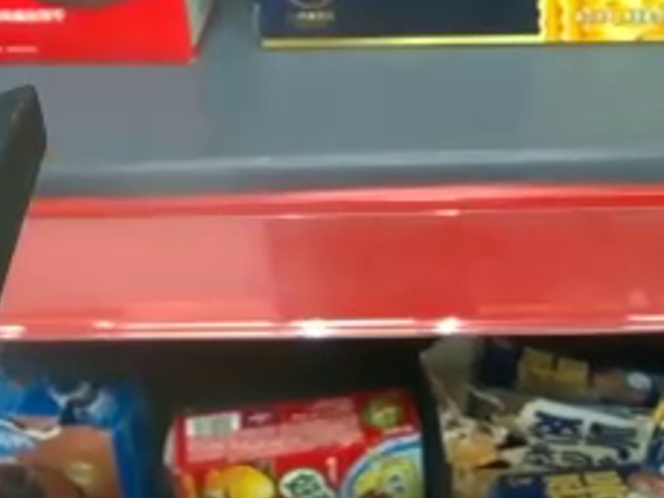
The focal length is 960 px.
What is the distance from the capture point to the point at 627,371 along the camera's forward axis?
0.541 m

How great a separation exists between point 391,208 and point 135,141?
7.8 cm

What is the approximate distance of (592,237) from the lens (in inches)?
10.30

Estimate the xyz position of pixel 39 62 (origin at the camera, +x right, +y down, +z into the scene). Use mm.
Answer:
(-96, -62, 312)

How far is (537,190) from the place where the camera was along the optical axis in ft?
0.854

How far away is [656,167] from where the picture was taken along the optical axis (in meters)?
0.262

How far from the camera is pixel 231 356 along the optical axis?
65.0 centimetres

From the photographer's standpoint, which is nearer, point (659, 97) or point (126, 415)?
point (659, 97)

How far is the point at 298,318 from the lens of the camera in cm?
27.3

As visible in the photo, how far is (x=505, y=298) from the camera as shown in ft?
0.882

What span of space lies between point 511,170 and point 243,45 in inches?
4.11

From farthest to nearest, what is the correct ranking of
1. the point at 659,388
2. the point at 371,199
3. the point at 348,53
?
1. the point at 659,388
2. the point at 348,53
3. the point at 371,199

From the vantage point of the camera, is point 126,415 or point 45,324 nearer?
point 45,324

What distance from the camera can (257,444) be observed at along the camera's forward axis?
60.1cm

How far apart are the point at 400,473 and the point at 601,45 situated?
0.372m

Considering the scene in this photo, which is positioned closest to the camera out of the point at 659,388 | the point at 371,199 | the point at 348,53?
the point at 371,199

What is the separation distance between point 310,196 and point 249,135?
31 mm

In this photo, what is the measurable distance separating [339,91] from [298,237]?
0.055 meters

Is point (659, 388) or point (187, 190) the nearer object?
point (187, 190)

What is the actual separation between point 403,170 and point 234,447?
0.375 meters

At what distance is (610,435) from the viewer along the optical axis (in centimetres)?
52.7

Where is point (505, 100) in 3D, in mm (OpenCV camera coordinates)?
(52, -45, 286)

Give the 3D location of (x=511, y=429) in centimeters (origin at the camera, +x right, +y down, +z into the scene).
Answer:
(10.1, 10.1, 54.6)
